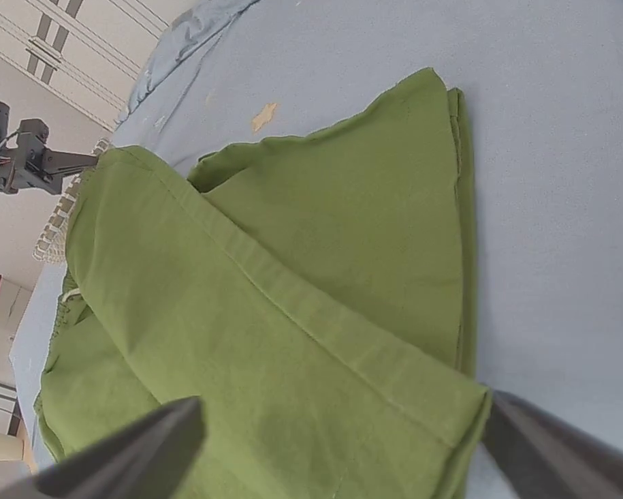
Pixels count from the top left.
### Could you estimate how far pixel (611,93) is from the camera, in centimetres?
Roughly 10.3 cm.

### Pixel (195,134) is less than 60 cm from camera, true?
Yep

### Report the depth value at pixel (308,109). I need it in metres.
Close to 0.255 m.

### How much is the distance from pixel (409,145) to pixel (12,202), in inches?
About 142.9 in.

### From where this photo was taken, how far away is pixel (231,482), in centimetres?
14.3 cm, roughly.

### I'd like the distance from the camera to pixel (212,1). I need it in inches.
About 28.7 in from the camera.

